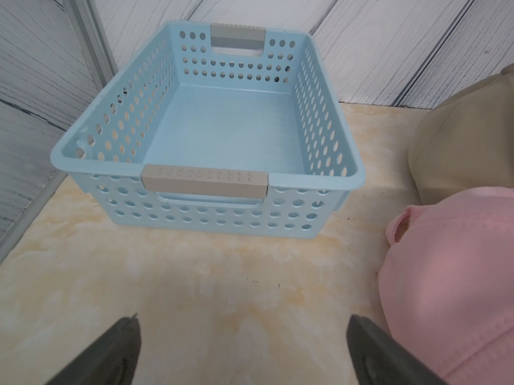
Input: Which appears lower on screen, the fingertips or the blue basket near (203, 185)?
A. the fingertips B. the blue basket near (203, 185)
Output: A. the fingertips
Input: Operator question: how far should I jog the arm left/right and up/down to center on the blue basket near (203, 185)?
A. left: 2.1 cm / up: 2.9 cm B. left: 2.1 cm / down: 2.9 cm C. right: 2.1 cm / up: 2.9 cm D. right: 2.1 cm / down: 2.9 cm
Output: A. left: 2.1 cm / up: 2.9 cm
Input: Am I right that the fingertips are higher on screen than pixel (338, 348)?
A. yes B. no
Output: A. yes
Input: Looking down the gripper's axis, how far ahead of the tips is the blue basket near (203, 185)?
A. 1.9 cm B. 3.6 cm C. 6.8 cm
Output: C. 6.8 cm
